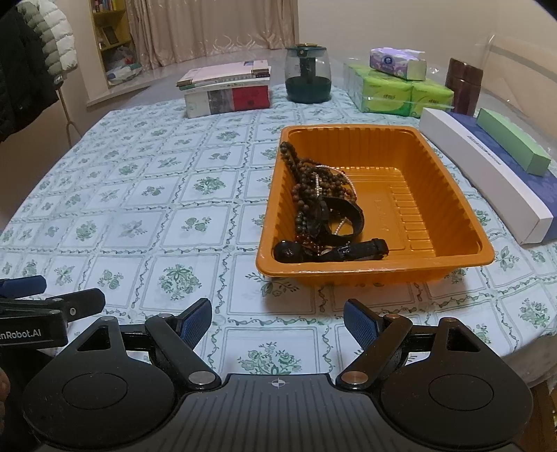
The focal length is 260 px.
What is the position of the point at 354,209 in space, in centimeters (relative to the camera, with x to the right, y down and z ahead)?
(8.2, -3.3, 27.0)

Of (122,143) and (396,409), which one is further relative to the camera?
(122,143)

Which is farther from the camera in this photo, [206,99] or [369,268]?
[206,99]

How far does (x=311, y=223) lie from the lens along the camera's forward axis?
24.5cm

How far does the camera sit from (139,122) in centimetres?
62.2

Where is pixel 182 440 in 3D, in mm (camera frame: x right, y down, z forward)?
(-18, 37, 35)

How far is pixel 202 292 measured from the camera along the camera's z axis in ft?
0.811

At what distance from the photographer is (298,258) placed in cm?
20.6

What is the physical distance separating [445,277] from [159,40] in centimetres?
239.8

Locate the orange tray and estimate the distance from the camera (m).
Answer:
[453, 195], 0.223 m

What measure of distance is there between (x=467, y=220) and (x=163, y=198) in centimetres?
38.8

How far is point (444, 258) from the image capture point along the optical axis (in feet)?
0.597

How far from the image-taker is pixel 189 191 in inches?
14.37

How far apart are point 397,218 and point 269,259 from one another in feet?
0.596

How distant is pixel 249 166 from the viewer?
0.401m

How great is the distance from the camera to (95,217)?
0.342 metres

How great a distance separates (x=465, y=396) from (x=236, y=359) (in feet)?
0.621

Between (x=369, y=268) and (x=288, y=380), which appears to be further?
(x=369, y=268)
